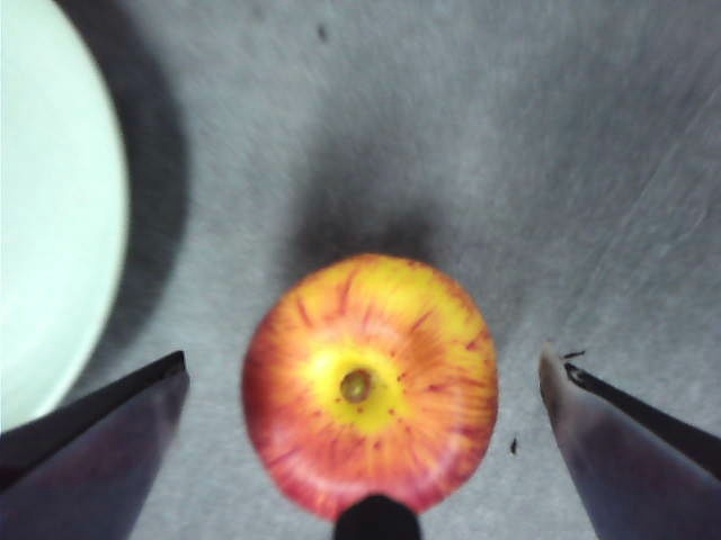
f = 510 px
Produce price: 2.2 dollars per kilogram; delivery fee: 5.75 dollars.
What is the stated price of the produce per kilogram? The stated price of the produce is 2.2 dollars per kilogram.
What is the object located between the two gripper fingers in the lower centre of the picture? It is an apple, which may be artificial.
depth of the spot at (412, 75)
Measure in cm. 19
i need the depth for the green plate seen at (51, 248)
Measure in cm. 18
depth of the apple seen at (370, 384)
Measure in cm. 12
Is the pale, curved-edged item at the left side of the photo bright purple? No, the item at the left side is a pale whitish-green rather than bright purple.
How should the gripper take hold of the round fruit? It should close its fingers gently and evenly on opposite sides of the fruit so as not to bruise it or let it roll away.
